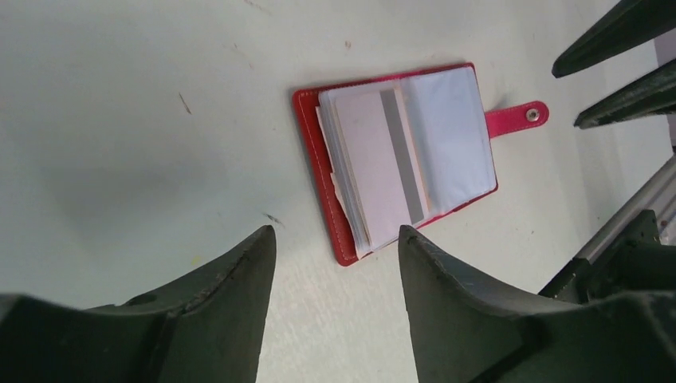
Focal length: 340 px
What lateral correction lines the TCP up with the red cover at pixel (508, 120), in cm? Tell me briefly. Close to 14.2 cm to the right.
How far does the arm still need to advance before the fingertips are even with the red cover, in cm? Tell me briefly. Roughly 14.5 cm.
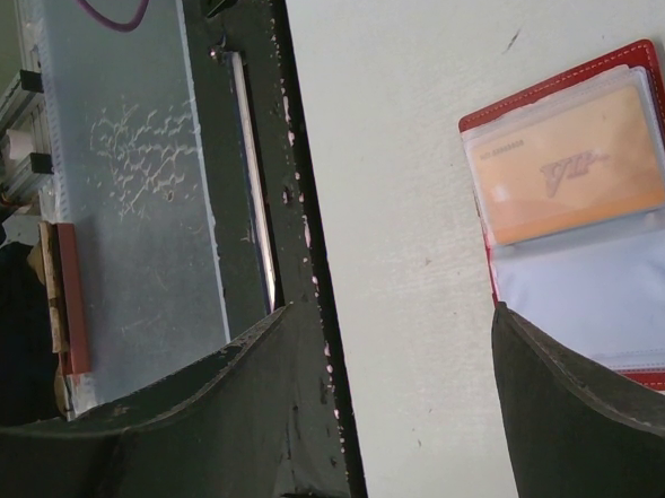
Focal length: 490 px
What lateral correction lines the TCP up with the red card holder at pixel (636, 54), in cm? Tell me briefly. Close to 11.1 cm to the right.
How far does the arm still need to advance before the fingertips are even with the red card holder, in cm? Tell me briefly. Roughly 13.2 cm.
